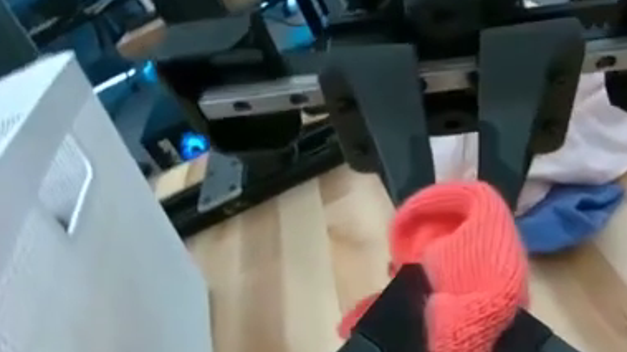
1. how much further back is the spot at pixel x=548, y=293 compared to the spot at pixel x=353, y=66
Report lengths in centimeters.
15.2 centimeters.
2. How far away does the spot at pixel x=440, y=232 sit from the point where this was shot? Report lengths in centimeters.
10.3 centimeters.
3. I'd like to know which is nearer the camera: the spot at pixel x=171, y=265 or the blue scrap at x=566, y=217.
The blue scrap at x=566, y=217.
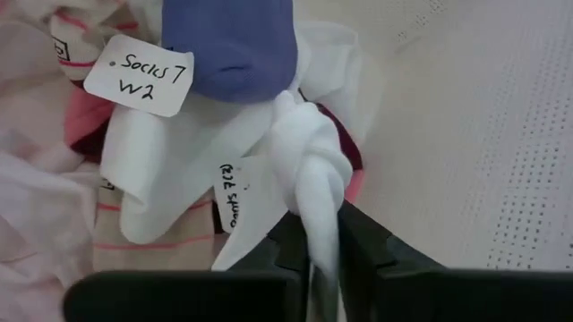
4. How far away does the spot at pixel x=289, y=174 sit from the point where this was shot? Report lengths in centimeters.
8.7 centimeters.
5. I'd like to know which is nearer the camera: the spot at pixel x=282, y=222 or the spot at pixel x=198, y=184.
The spot at pixel x=282, y=222.
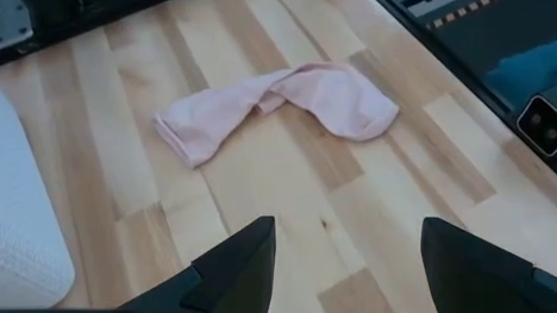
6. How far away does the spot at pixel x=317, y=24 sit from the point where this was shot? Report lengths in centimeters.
46.2 centimeters.
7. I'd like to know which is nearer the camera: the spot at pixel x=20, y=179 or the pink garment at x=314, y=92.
The spot at pixel x=20, y=179.
